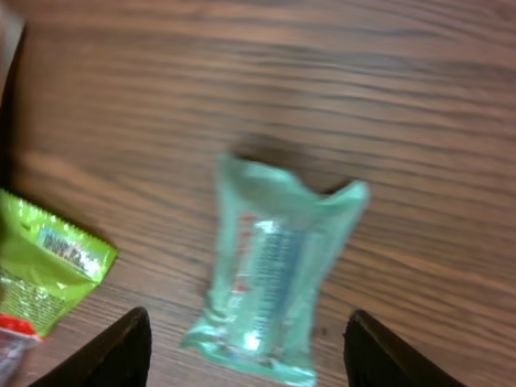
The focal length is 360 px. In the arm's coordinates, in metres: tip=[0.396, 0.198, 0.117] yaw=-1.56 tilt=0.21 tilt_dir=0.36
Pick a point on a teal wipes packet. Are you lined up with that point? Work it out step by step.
Teal wipes packet: at (287, 225)
Where the gripper would land: (258, 229)
Gap right in the picture ≈ 0.014 m
Gap up in the picture ≈ 0.003 m
Picture right, in the arm's axes = (cos(yaw), sin(yaw)) = (cos(-1.56), sin(-1.56)) = (0.011, -1.000)
Picture up, in the arm's axes = (-sin(yaw), cos(yaw)) = (1.000, 0.011)
Move = gap right * picture right + gap up * picture up = 0.014 * (0.011, -1.000) + 0.003 * (1.000, 0.011) = (0.003, -0.014) m
New position = tip + move = (0.396, 0.198) + (0.003, -0.014) = (0.399, 0.184) m
Distance to move = sqrt(0.003^2 + (-0.014)^2) = 0.014 m
Lined up (within 0.02 m)? 0.014 < 0.02, so yes
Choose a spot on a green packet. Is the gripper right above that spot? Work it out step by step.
Green packet: at (52, 259)
Where the gripper would land: (258, 229)
Gap right in the picture ≈ -0.127 m
Gap up in the picture ≈ -0.033 m
Picture right, in the arm's axes = (cos(yaw), sin(yaw)) = (cos(-1.56), sin(-1.56)) = (0.011, -1.000)
Picture up, in the arm's axes = (-sin(yaw), cos(yaw)) = (1.000, 0.011)
Move = gap right * picture right + gap up * picture up = -0.127 * (0.011, -1.000) + (-0.033) * (1.000, 0.011) = (-0.034, 0.127) m
New position = tip + move = (0.396, 0.198) + (-0.034, 0.127) = (0.362, 0.325) m
Distance to move = sqrt((-0.034)^2 + 0.127^2) = 0.131 m
Lined up (within 0.02 m)? 0.131 >= 0.02, so no
